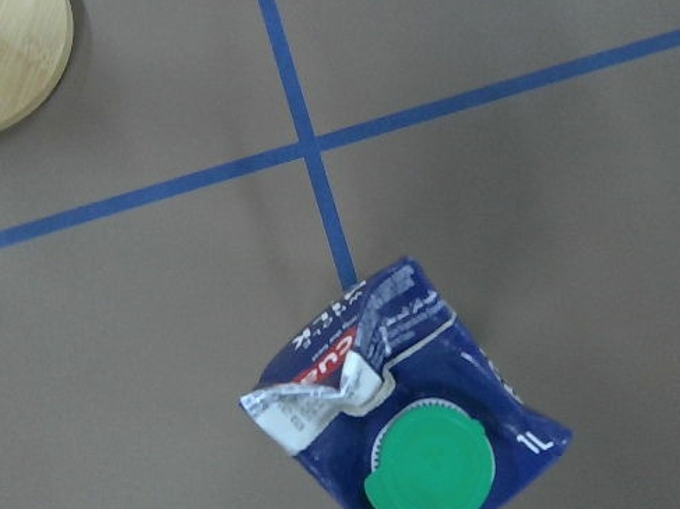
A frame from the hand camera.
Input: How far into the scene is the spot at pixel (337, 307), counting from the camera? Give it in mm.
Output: Around 243 mm.
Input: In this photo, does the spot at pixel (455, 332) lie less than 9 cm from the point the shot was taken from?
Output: no
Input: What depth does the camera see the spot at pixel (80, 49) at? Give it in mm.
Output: Roughly 393 mm.
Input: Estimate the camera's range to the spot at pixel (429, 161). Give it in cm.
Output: Maybe 38.2 cm.
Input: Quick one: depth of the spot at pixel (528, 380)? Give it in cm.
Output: Its depth is about 36.8 cm.
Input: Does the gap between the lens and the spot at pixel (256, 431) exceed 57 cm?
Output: no
